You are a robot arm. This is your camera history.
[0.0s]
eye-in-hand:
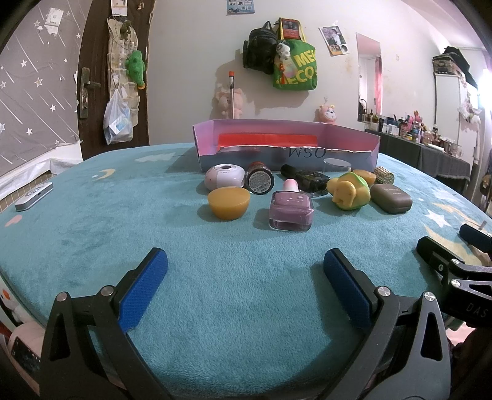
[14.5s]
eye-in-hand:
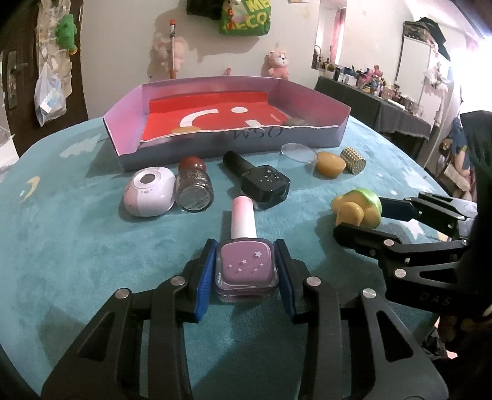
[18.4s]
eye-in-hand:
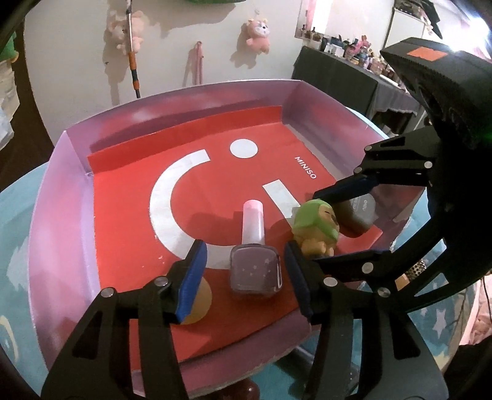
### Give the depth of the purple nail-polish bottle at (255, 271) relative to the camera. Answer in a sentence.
The purple nail-polish bottle at (255, 271) sits 4.5 in from the camera.

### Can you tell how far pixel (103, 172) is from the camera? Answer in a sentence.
The z-distance from the camera to pixel (103, 172) is 6.6 in.

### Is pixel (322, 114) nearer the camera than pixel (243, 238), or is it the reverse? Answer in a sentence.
Looking at pixel (322, 114) and pixel (243, 238), the camera sits closer to pixel (243, 238).

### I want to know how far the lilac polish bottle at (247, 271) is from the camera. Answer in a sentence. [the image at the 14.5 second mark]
The camera sees the lilac polish bottle at (247, 271) at a depth of 3.8 in.

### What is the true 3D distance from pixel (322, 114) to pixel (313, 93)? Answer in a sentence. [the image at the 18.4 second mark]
The segment joining pixel (322, 114) and pixel (313, 93) has a length of 1.3 in.

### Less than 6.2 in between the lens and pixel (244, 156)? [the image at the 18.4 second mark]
No.

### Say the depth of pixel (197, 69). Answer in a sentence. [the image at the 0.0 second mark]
Along the camera's viewing axis, pixel (197, 69) is 45.1 in out.

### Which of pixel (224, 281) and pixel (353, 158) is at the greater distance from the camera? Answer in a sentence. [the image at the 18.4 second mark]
Of the two, pixel (224, 281) and pixel (353, 158), the farther is pixel (353, 158).

